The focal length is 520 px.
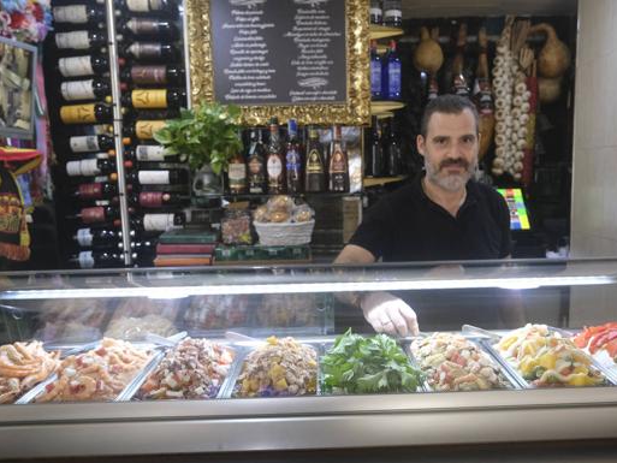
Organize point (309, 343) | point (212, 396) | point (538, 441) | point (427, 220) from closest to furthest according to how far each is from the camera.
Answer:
point (538, 441), point (212, 396), point (309, 343), point (427, 220)

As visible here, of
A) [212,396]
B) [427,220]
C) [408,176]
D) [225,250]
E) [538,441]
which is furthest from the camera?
[408,176]

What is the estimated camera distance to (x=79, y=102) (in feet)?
12.9

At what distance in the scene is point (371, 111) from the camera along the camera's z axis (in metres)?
3.31

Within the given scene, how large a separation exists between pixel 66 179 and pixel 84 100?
25.4 inches

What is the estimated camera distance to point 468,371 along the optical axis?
143 centimetres

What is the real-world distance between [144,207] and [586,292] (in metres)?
3.09

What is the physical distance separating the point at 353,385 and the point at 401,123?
2750 mm

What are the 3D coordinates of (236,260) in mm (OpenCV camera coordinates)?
(-403, 162, 2963)

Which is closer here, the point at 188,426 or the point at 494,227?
the point at 188,426

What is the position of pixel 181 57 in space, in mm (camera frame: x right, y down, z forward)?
(-892, -1224, 3725)

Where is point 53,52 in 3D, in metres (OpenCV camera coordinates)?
(-1.85, -1.30, 3.91)

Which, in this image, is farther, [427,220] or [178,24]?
[178,24]

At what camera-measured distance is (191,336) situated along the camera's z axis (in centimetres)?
171

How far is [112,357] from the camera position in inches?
61.7

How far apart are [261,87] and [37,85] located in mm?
1521

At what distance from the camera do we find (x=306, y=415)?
1.07 metres

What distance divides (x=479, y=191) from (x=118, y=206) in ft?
8.74

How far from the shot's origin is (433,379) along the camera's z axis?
142cm

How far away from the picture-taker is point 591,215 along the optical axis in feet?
10.7

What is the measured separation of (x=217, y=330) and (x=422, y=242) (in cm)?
105

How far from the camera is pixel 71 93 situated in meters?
3.78
